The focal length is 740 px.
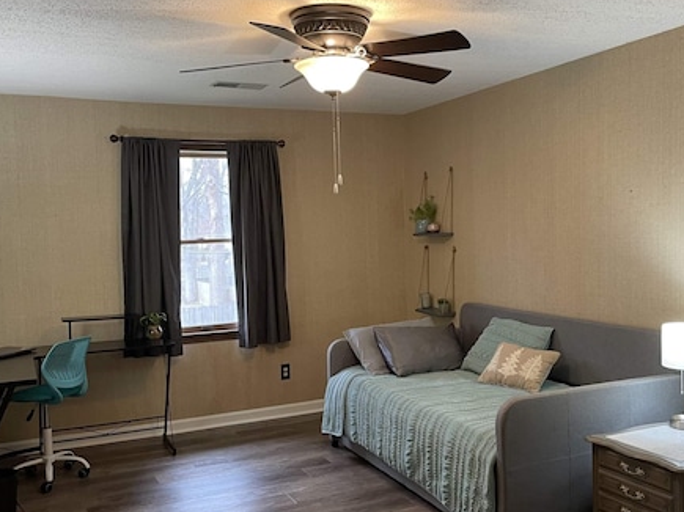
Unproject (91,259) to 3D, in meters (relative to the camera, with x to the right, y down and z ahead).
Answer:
(-1.82, 0.03, 5.52)

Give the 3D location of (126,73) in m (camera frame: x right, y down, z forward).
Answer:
(-1.30, -1.11, 4.60)

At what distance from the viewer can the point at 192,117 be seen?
228 inches

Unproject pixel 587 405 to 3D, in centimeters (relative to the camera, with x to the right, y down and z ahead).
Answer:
(118, 72, 345)

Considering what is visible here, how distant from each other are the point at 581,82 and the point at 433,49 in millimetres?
1716

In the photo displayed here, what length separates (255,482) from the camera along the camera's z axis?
4.56 metres

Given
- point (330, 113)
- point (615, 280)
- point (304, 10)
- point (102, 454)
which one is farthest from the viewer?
point (330, 113)

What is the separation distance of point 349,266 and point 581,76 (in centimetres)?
268

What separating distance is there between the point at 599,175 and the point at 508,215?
3.07 feet

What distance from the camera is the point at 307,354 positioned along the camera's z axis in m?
6.22

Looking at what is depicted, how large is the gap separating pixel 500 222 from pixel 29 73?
318 centimetres

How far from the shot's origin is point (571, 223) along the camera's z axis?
4.49 metres

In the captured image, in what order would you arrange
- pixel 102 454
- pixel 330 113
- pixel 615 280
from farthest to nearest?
1. pixel 330 113
2. pixel 102 454
3. pixel 615 280

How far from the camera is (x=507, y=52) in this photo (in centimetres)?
414

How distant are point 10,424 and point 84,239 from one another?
1394 mm

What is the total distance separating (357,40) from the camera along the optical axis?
3.33 meters

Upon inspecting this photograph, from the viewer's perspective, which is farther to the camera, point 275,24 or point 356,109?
point 356,109

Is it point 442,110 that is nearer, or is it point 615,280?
point 615,280

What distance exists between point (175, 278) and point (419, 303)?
206 cm

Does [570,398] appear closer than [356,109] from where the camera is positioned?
Yes

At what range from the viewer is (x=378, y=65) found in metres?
3.44

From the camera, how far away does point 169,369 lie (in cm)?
556

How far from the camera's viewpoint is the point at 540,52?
4147 millimetres
